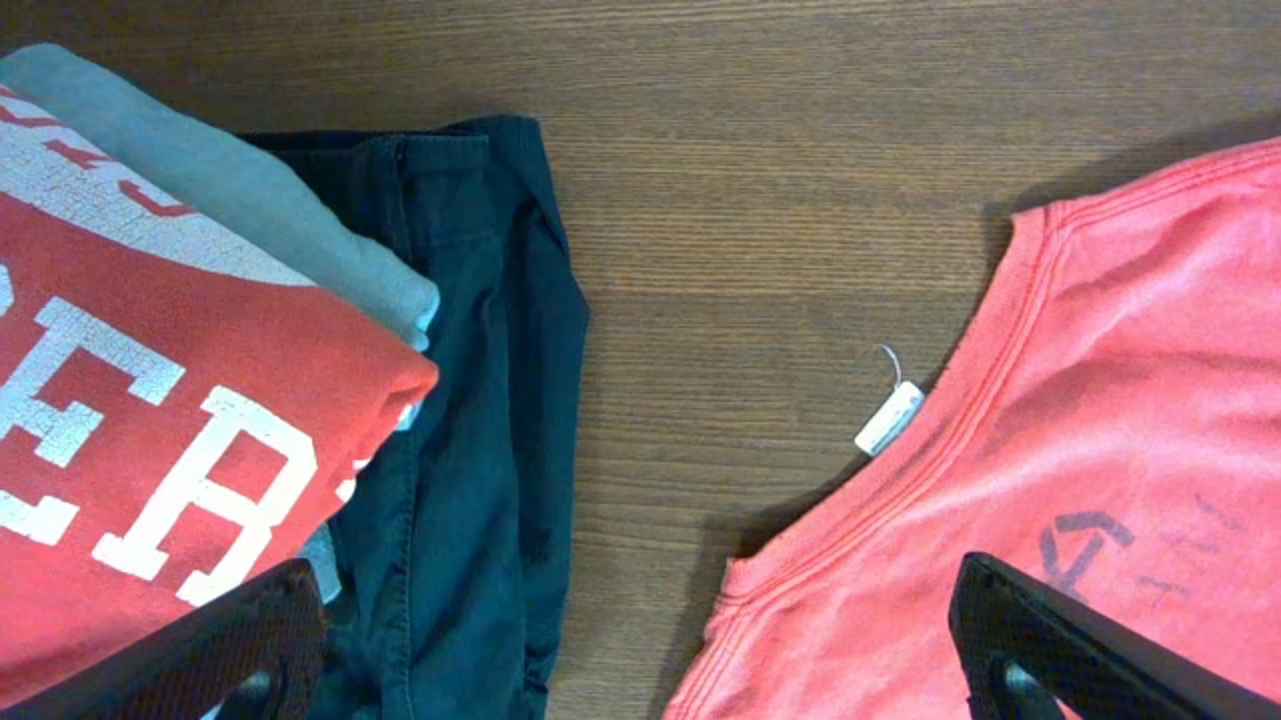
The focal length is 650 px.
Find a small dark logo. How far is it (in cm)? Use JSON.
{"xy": [1081, 545], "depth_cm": 24.2}
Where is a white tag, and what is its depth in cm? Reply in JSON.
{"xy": [889, 417], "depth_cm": 25.4}
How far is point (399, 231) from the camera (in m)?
0.22
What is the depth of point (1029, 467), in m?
0.24
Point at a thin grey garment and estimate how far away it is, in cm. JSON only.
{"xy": [221, 181], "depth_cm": 20.0}
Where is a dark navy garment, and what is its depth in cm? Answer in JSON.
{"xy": [471, 401], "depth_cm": 23.3}
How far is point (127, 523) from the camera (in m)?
0.16
